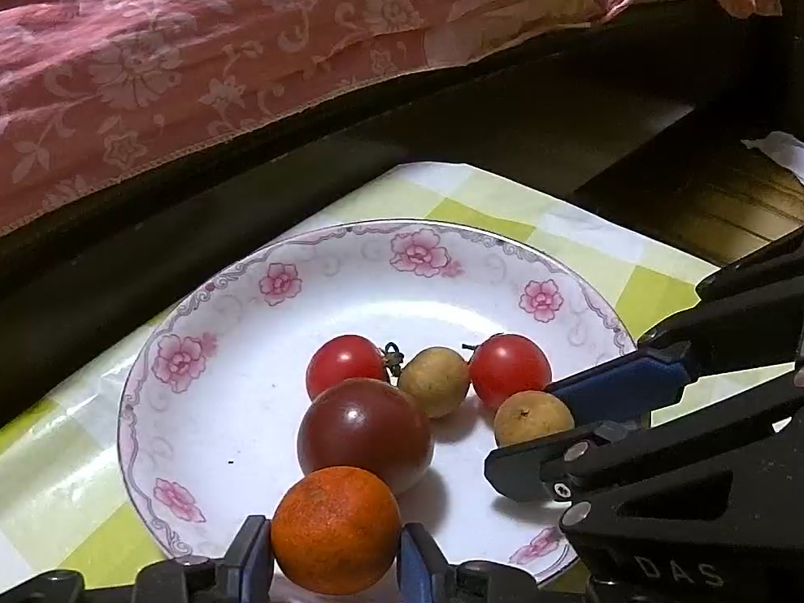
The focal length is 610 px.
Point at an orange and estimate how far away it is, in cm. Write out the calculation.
Position in the image: (336, 524)
Edges: (326, 594), (344, 466)
Size in the image = √((344 - 326)² + (594 - 466)²) = 129 px
Real size ≈ 3.2 cm
Distance = focal length × real size / size in the image = 610 × 3.2 / 129 = 15.1 cm
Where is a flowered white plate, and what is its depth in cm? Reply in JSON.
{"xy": [215, 403], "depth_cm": 23.1}
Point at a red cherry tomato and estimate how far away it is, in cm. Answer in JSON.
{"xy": [508, 366], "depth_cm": 19.9}
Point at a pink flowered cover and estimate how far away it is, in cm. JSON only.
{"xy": [79, 25], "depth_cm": 21.8}
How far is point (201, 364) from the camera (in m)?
0.238
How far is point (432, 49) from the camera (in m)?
0.332
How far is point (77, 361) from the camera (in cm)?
26.7
